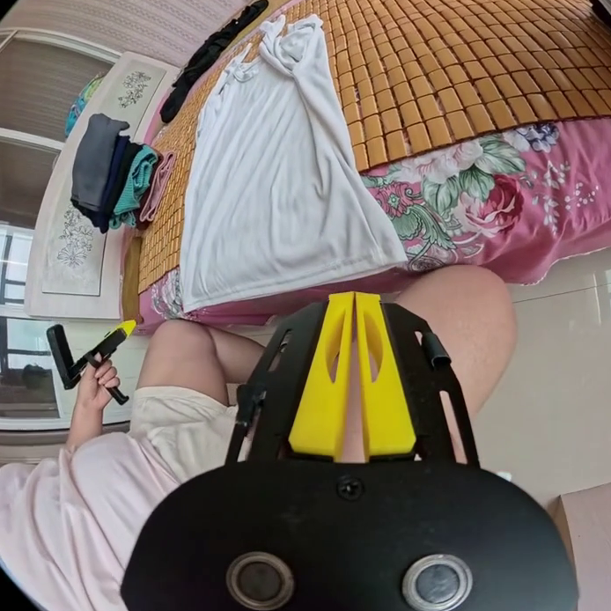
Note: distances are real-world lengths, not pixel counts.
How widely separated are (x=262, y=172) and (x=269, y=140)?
2.25 inches

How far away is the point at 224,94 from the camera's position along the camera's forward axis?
1.568 ft

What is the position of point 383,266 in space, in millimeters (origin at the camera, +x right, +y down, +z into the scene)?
(77, -39, 235)

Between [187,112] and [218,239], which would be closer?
[218,239]

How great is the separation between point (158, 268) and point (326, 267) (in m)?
0.519

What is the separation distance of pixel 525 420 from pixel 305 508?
693mm

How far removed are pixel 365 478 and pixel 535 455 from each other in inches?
29.10

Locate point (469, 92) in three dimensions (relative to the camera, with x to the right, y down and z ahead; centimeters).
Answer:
(15.2, -21.4, 15.0)

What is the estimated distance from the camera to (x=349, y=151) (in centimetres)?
23.2

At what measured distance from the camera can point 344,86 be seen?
0.247 m

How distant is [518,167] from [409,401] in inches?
8.47

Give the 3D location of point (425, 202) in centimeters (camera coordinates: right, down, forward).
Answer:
(10.6, -9.3, 19.2)

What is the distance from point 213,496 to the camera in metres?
0.046

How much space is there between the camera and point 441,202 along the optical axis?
0.604 feet

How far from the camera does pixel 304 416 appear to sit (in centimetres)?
6.7

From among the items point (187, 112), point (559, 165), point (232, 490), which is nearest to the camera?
point (232, 490)

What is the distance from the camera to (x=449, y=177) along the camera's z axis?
0.175 metres

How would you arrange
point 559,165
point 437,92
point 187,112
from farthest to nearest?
1. point 187,112
2. point 437,92
3. point 559,165

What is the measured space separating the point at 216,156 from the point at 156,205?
1.161 feet

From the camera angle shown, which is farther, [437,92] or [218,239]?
[218,239]

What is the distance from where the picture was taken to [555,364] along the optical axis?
0.375 metres

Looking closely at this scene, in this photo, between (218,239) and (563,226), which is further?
(218,239)

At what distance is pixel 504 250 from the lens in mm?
187
